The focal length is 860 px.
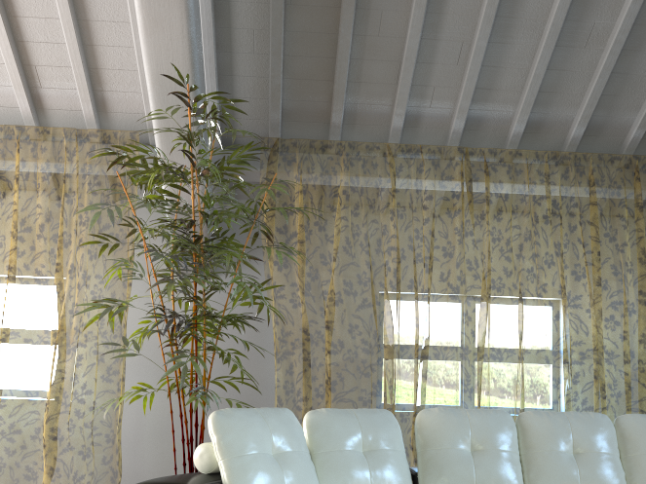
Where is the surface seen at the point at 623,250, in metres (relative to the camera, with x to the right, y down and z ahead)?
(3.97, 0.12, 11.41)

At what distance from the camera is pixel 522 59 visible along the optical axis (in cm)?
562

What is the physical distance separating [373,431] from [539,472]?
77 cm

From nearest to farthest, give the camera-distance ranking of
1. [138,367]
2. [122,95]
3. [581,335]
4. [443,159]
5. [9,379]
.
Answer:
[122,95] < [138,367] < [581,335] < [443,159] < [9,379]

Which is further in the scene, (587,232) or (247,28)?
(587,232)

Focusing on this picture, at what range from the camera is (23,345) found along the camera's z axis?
13213 millimetres

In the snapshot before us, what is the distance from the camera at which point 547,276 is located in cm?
1130

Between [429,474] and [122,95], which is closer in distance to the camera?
[429,474]

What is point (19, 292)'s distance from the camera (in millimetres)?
13385

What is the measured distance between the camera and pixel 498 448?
3.92 m

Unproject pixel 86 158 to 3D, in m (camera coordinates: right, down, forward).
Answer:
(-3.53, -1.25, 12.93)

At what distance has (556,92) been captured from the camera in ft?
19.2

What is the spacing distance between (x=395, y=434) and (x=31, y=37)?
3.46 meters

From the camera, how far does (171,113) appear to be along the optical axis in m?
4.85

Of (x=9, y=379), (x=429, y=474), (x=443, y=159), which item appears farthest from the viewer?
(x=9, y=379)

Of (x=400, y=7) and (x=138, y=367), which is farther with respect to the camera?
(x=138, y=367)

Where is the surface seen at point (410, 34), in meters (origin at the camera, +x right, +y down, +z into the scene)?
(0.54, -1.29, 5.38)

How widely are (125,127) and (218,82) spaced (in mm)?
840

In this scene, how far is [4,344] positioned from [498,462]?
17.1 m

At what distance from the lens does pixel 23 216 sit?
13605 mm

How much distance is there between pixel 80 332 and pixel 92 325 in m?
0.41

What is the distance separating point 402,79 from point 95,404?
8711mm

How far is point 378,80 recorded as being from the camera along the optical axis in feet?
19.0
